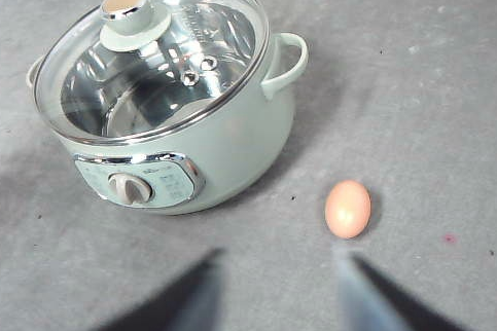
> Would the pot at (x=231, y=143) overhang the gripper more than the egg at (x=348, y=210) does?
Yes.
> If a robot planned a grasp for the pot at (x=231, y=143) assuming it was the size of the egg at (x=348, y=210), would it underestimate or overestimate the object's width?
Underestimate.
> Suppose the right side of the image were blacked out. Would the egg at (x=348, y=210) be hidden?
Yes.
